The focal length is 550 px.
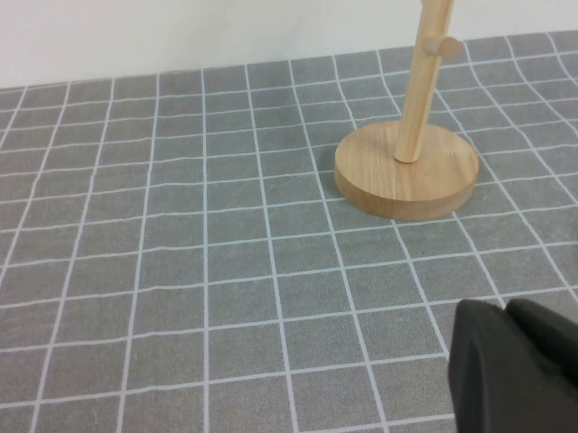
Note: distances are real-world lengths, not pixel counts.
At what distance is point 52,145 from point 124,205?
5.66 inches

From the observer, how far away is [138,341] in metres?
0.359

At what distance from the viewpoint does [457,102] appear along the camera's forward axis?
1.820ft

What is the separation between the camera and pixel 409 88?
0.420m

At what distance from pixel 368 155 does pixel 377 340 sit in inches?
7.09

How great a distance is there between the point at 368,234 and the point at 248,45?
0.331 metres

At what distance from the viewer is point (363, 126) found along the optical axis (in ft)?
1.652

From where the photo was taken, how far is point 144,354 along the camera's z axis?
351 millimetres

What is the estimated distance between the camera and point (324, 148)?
1.686 ft

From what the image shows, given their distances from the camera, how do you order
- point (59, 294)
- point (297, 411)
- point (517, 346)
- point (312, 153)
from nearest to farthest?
point (517, 346), point (297, 411), point (59, 294), point (312, 153)

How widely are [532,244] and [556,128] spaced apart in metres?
0.162

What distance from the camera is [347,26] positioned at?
0.637m

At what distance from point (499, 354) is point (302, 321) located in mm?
276

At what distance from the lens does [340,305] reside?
368 millimetres

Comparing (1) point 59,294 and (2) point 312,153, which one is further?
(2) point 312,153

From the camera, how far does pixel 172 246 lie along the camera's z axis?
427mm

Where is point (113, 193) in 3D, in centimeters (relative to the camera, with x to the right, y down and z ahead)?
(-15.7, -2.5, 48.7)

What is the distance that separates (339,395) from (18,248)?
28.5 centimetres

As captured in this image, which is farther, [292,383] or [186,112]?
[186,112]

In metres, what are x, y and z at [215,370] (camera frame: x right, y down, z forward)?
(-0.046, 0.091, 0.338)

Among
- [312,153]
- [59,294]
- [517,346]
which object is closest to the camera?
[517,346]

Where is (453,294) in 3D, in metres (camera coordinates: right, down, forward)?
(0.108, 0.049, 0.368)

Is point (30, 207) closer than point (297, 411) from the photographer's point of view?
No
